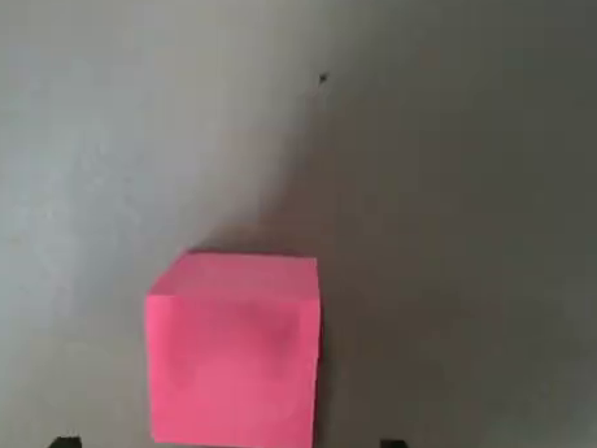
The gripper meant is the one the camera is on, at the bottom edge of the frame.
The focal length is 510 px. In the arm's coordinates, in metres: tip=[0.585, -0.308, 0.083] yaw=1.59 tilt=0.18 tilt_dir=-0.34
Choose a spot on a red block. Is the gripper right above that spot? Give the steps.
Red block: pixel (234, 351)
Going straight down, the gripper lands at: (242, 408)
Offset right in the picture ≈ -0.002 m
Offset up in the picture ≈ 0.021 m
Picture right, in the arm's axes = (cos(yaw), sin(yaw)) = (cos(1.59), sin(1.59)) = (-0.019, 1.000)
Picture up, in the arm's axes = (-sin(yaw), cos(yaw)) = (-1.000, -0.019)
Move = offset right · picture right + offset up · picture up = -0.002 · (-0.019, 1.000) + 0.021 · (-1.000, -0.019) = (-0.021, -0.002) m
Target = tip + move = (0.585, -0.308) + (-0.021, -0.002) = (0.564, -0.310) m
Distance to move = √((-0.021)² + (-0.002)²) = 0.021 m
Lined up (within 0.02 m)? 0.021 ≥ 0.02, so no
